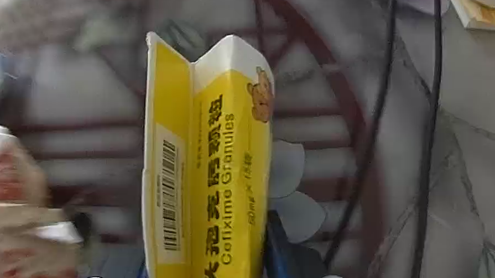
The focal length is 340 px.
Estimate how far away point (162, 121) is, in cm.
10.6
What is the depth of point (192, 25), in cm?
18.8
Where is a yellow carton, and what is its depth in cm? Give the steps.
Pixel: (208, 109)
Edge pixels: (142, 210), (265, 214)
Size in the image = sqrt((265 - 142)^2 + (214 - 210)^2) = 123 px
True size: about 3.6 cm
Depth = focal length * true size / size in the image = 340 * 3.6 / 123 = 10.0 cm
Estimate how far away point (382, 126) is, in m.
0.150
